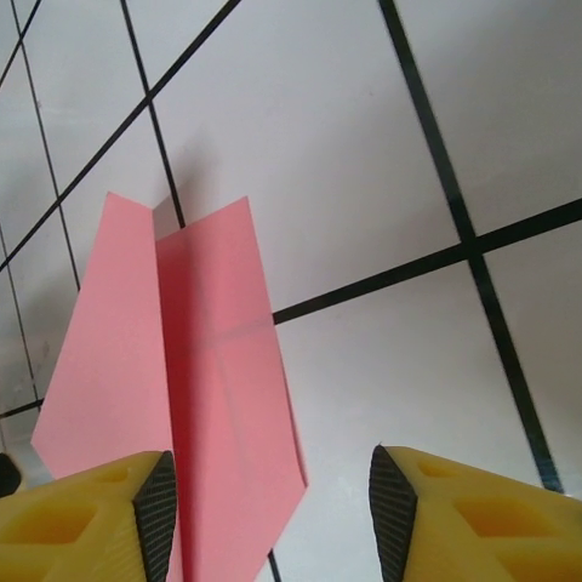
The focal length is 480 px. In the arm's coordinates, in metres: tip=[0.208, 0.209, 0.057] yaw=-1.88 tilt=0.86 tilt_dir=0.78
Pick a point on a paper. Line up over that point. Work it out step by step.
Paper: at (210, 354)
Spot straight below the gripper: (402, 410)
Error right in the picture ≈ -0.080 m
Error up in the picture ≈ 0.003 m
Picture right, in the arm's axes = (cos(yaw), sin(yaw)) = (cos(-1.88), sin(-1.88)) = (-0.304, -0.953)
Picture up, in the arm's axes = (-sin(yaw), cos(yaw)) = (0.953, -0.304)
Move = error right × picture right + error up × picture up = -0.080 × (-0.304, -0.953) + 0.003 × (0.953, -0.304) = (0.027, 0.075) m
New position = tip + move = (0.208, 0.209) + (0.027, 0.075) = (0.235, 0.284) m
Length of the move = √(0.027² + 0.075²) = 0.080 m
Lined up before moving (within 0.02 m)? 0.080 ≥ 0.02, so no
